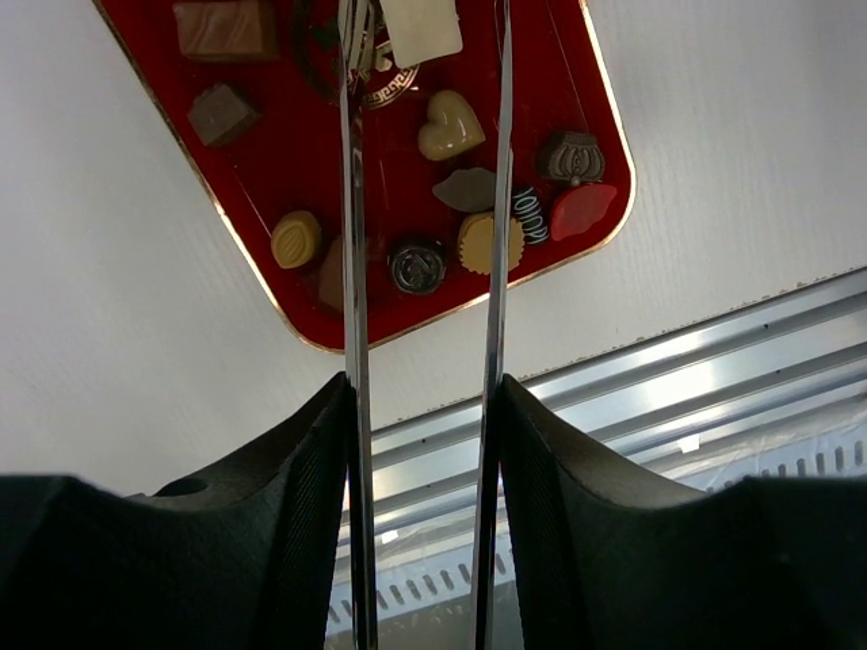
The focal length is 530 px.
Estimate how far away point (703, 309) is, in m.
0.271
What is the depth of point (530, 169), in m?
0.238
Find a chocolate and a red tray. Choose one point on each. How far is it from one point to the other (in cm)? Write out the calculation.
Chocolate: at (571, 159), depth ~ 22.3 cm
Red tray: at (278, 169), depth ~ 23.4 cm
Gap in the image plane ~ 12.6 cm
Depth gap = 23.4 - 22.3 = 1.1 cm
Straight-line distance = sqrt(gap in the image plane**2 + depth gap**2) = sqrt(12.6**2 + 1.1**2) = 12.6 cm
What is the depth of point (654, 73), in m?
0.228
